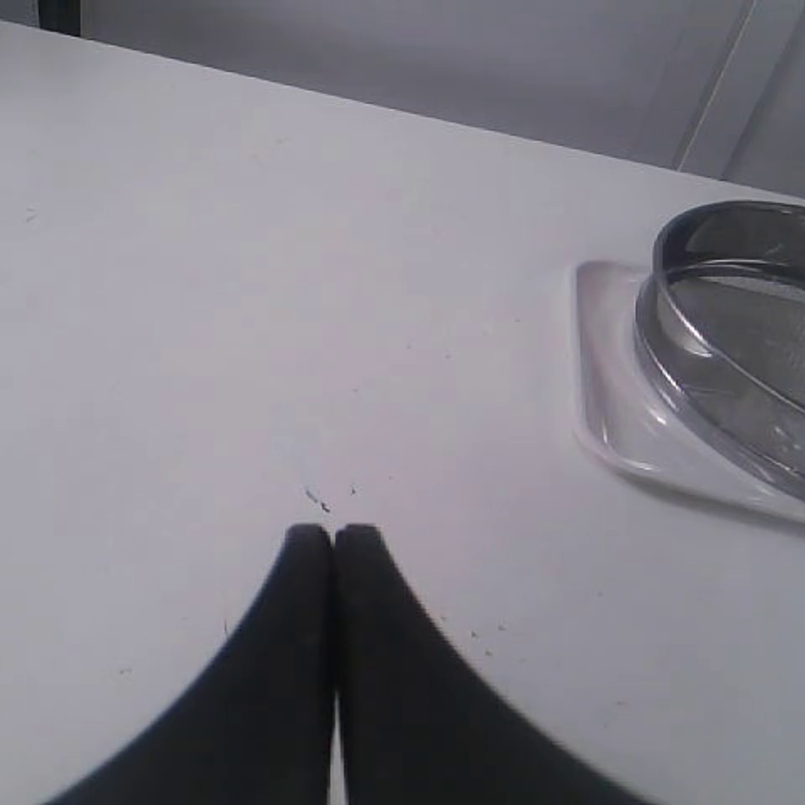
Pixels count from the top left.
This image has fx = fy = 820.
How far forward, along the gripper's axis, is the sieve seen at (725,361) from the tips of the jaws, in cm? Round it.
Approximately 25 cm.
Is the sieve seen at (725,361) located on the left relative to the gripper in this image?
no
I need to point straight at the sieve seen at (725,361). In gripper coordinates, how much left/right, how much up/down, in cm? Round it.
Right 18 cm / down 6 cm.
